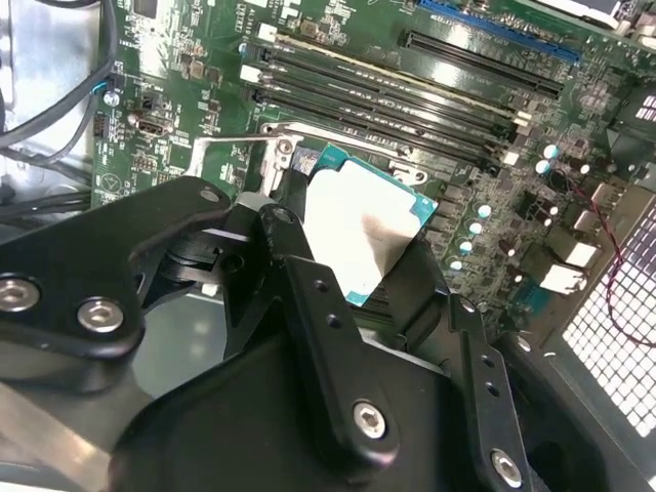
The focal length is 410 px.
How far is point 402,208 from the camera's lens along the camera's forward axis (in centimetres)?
14.1

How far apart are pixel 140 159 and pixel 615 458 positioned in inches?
9.92

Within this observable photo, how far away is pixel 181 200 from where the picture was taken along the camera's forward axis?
0.096 meters

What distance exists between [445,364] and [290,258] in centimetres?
4.6

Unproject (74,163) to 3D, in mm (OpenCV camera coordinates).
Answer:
(-161, -51, 257)

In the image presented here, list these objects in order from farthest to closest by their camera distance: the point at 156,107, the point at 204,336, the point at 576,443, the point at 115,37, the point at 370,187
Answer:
the point at 204,336
the point at 156,107
the point at 115,37
the point at 370,187
the point at 576,443

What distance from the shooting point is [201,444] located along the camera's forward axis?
0.055 metres

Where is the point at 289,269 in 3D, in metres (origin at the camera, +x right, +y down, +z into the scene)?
(-0.008, 0.005, 0.088)

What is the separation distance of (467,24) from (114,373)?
0.228 metres

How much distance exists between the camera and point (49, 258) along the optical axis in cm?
6.5

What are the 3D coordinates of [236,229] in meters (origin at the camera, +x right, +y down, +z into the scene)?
(-0.024, -0.004, 0.108)

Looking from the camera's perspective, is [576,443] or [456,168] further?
[456,168]

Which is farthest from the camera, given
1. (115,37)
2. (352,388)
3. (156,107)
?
(156,107)

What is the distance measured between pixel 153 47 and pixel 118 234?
179 millimetres

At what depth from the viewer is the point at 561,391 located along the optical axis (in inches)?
3.89

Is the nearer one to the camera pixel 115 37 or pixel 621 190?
pixel 115 37

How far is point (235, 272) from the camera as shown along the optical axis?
0.110 meters

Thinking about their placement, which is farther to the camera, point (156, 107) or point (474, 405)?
point (156, 107)

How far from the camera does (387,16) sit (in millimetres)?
209

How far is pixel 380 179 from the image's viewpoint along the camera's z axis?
13.7 cm

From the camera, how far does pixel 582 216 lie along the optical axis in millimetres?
245

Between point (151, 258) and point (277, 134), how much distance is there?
0.157 meters

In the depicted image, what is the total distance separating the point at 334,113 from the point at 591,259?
0.178 metres
